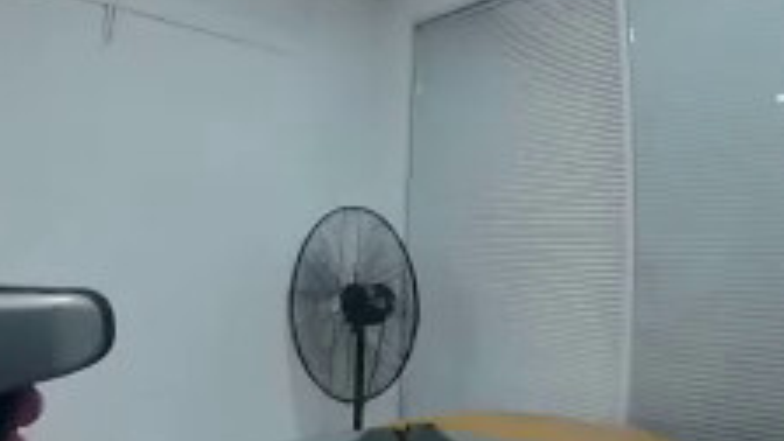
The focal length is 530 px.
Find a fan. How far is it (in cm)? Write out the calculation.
Position in the image: (355, 292)
Opposite edges: (292, 318), (418, 318)
Apparent span = 418 - 292 = 126 px
Physical span: about 53.7 cm
Distance from the camera = focal length * physical span / apparent span = 530 * 53.7 / 126 = 225.9 cm
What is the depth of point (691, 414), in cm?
145.7
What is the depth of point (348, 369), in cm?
224.3
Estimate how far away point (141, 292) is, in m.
1.928
